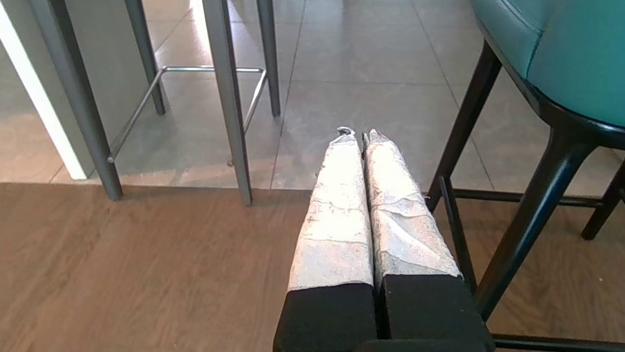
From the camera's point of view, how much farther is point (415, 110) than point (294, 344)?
51.7 in
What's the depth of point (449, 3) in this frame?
87.6 in
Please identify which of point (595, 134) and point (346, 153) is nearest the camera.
point (346, 153)
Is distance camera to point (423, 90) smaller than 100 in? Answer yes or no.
yes
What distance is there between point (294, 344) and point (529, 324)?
35.0 in
